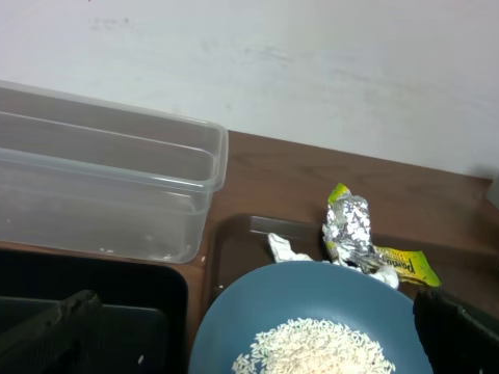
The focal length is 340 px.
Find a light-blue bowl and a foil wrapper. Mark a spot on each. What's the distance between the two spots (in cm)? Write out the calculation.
Light-blue bowl: at (286, 291), depth ≈ 28.4 cm
Foil wrapper: at (348, 239), depth ≈ 36.1 cm
Offset across the image ≈ 8.0 cm
Depth offset = 36.1 - 28.4 = 7.7 cm
Total distance = √(offset across the image² + depth offset²) = √(8.0² + 7.7²) = 11.1 cm
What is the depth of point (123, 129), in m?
0.364
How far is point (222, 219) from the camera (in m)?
0.379
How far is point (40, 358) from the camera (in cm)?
7.5
